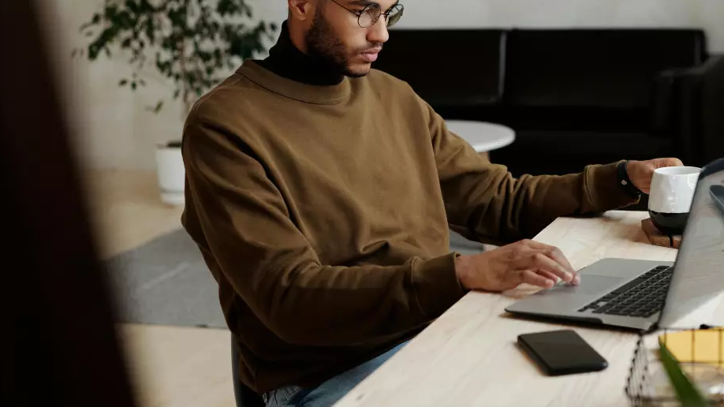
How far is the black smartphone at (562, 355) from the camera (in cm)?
117.7
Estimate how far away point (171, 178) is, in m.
5.395
